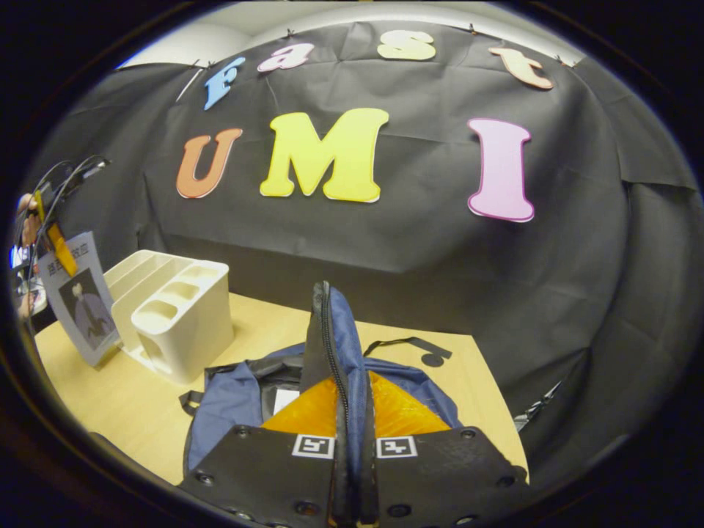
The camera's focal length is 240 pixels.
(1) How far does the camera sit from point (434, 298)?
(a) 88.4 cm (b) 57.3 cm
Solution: b
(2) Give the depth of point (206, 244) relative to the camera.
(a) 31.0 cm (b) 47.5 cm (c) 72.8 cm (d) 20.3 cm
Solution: c
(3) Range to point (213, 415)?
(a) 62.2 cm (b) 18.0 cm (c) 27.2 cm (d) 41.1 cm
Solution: c
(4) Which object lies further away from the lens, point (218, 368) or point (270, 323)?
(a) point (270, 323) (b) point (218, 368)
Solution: a
